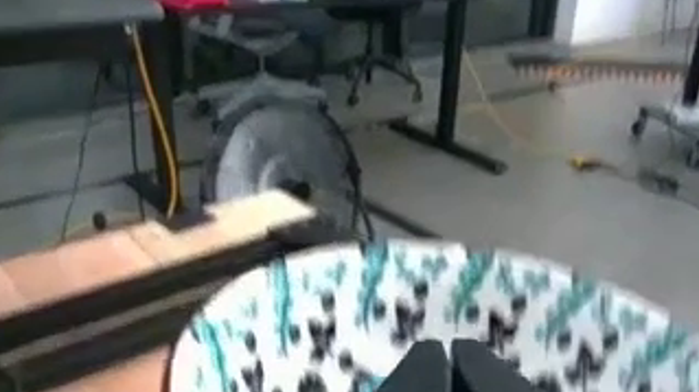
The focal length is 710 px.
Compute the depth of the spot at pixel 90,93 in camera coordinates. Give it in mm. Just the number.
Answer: 3649
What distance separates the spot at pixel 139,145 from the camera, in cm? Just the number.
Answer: 321.9
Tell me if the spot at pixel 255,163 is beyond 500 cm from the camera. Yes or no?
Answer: No
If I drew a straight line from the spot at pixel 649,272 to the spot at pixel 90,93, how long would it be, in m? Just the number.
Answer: 2.749
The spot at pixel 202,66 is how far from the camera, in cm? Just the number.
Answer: 394.3
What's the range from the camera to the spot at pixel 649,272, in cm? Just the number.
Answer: 233.7
